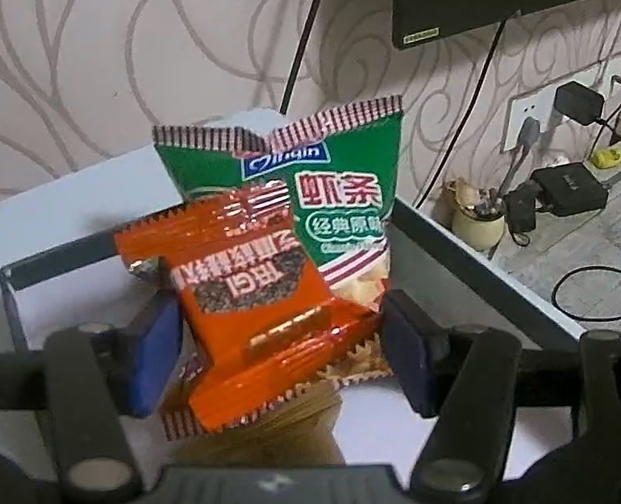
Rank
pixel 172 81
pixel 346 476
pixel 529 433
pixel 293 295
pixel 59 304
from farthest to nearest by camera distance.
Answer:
pixel 172 81 > pixel 59 304 > pixel 529 433 > pixel 293 295 > pixel 346 476

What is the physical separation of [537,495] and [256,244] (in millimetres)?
105

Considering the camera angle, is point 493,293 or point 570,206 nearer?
point 493,293

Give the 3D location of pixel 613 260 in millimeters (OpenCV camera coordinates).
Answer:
(437, 26, 791)

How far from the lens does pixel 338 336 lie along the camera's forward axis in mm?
141

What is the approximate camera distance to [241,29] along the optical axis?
1.626 ft

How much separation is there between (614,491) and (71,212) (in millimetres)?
323

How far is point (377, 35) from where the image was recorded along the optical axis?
0.582 metres

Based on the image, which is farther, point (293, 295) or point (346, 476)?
point (293, 295)

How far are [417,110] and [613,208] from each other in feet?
1.389

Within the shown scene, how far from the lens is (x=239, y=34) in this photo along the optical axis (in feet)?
1.631

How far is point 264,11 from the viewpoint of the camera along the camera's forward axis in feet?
1.629

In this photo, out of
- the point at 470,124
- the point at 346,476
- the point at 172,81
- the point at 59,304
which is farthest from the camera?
the point at 470,124

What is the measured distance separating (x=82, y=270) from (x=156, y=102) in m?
0.278

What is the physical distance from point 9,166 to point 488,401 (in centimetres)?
46.3

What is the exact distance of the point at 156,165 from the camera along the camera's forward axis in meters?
0.360

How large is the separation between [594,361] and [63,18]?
1.432 ft

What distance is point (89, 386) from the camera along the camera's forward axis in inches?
3.28

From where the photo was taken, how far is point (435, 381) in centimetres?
10.9

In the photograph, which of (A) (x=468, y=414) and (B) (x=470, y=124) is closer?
(A) (x=468, y=414)

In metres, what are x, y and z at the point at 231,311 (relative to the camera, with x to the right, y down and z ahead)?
(-0.019, 0.014, 0.141)

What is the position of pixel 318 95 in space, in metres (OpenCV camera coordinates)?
(0.009, -0.156, 0.586)

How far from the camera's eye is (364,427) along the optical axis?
222 millimetres
